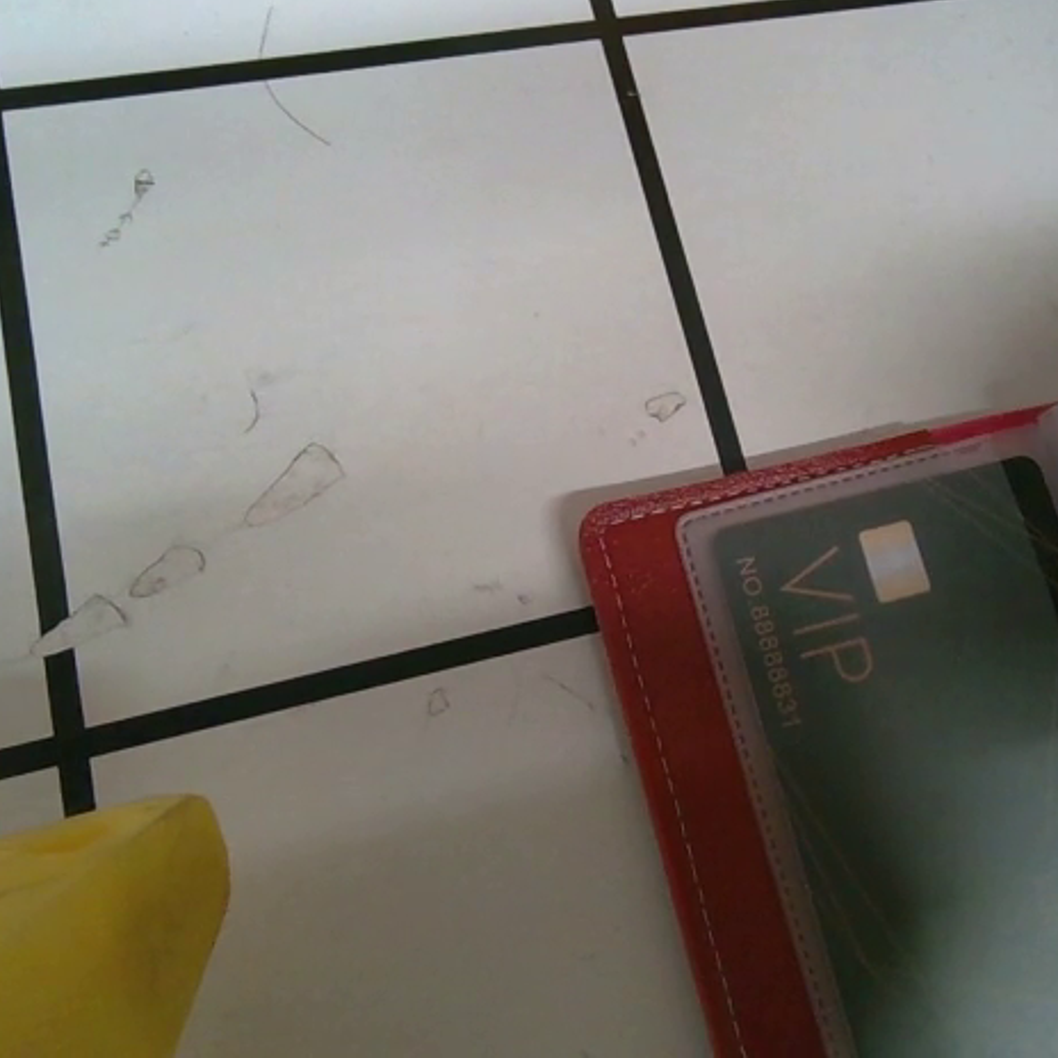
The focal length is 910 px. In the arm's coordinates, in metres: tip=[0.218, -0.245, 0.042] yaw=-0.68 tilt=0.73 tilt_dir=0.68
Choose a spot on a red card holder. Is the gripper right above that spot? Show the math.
Red card holder: at (746, 965)
Going straight down, the gripper lands at: (621, 817)
Offset right in the image ≈ 0.016 m
Offset up in the image ≈ -0.019 m
Image right, in the arm's axes = (cos(yaw), sin(yaw)) = (cos(-0.68), sin(-0.68)) = (0.778, -0.629)
Image up, in the arm's axes = (-sin(yaw), cos(yaw)) = (0.629, 0.778)
Move = offset right × image right + offset up × image up = 0.016 × (0.778, -0.629) + (-0.019) × (0.629, 0.778) = (0.000, -0.025) m
New position = tip + move = (0.218, -0.245) + (0.000, -0.025) = (0.218, -0.270) m
Distance to move = √(0.000² + (-0.025)²) = 0.025 m
Lined up (within 0.02 m)? 0.025 ≥ 0.02, so no
